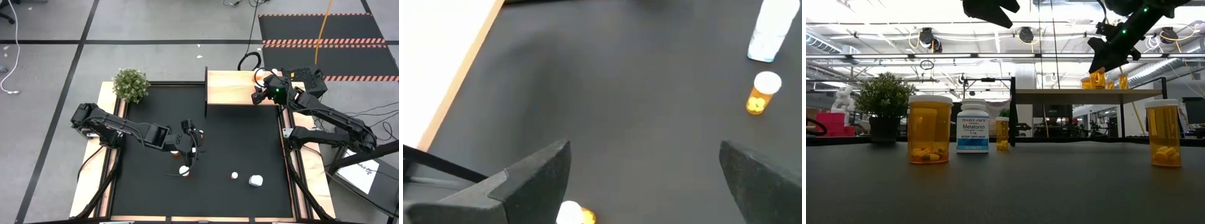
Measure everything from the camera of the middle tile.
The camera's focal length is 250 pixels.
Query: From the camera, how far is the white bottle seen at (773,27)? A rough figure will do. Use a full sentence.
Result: The distance between the lens and the white bottle seen at (773,27) is 291 mm.
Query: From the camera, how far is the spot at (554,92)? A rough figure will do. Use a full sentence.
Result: The distance between the lens and the spot at (554,92) is 420 mm.
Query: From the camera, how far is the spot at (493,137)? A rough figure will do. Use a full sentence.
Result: The distance between the lens and the spot at (493,137) is 410 mm.
